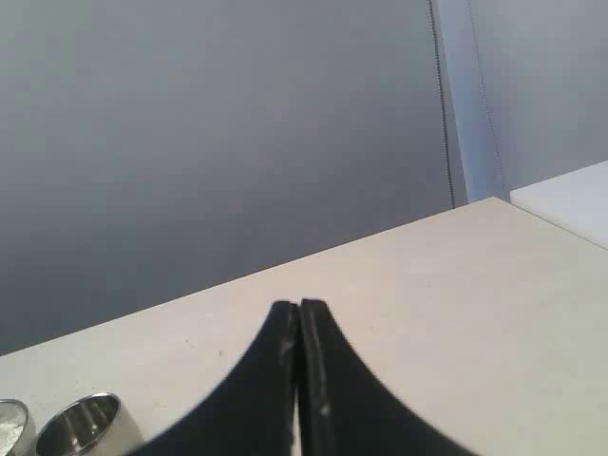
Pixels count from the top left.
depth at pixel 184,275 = 87.0 centimetres.
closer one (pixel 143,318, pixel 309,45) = Pixel 143,318.
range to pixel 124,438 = 37.0 centimetres.
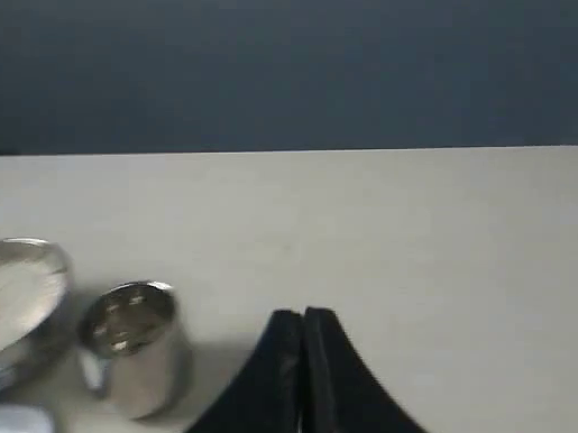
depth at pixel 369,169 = 58.9 centimetres.
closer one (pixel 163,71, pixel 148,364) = Pixel 148,364.
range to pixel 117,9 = 78.3 centimetres.
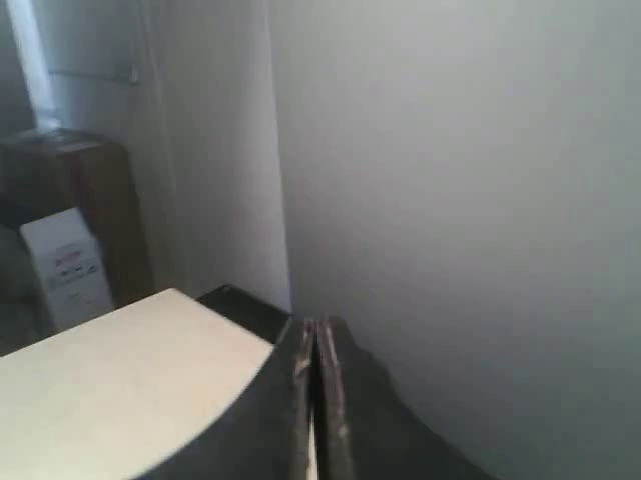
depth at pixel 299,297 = 84.8 centimetres.
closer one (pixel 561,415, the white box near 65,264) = Pixel 561,415.
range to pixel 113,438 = 62.7 centimetres.
